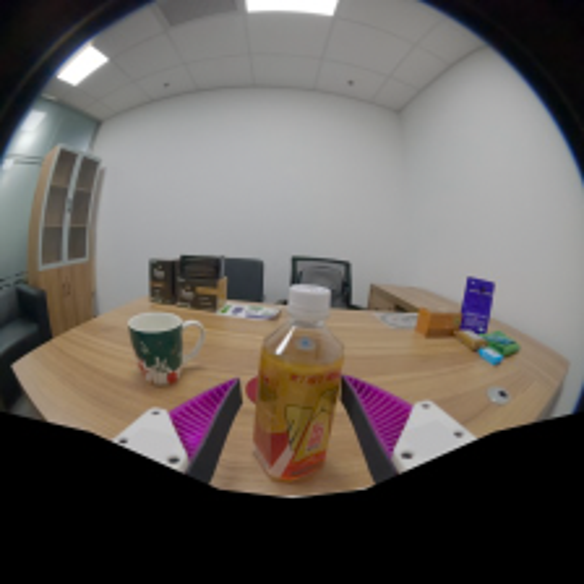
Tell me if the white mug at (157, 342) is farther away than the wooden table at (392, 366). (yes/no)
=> No.
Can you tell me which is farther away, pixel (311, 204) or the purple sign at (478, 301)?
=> Pixel (311, 204).
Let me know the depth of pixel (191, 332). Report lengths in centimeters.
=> Around 49 centimeters.
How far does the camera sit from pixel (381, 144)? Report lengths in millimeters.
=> Around 1704 millimeters.
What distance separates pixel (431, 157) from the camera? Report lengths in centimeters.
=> Around 132 centimeters.
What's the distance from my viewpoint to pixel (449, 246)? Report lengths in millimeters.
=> Around 1269 millimeters.
